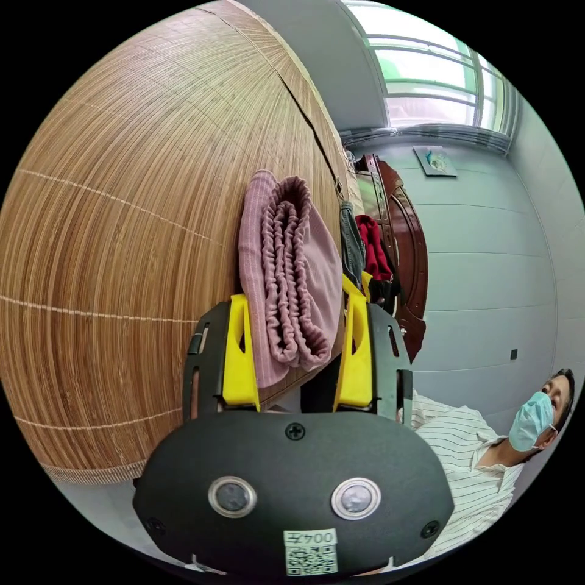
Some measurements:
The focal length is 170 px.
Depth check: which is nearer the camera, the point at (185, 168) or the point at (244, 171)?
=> The point at (185, 168)
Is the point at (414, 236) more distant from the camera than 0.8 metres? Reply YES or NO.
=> YES
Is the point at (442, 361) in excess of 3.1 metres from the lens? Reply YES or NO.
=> NO
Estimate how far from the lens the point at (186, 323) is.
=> 0.123 metres
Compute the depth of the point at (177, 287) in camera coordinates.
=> 0.117 metres
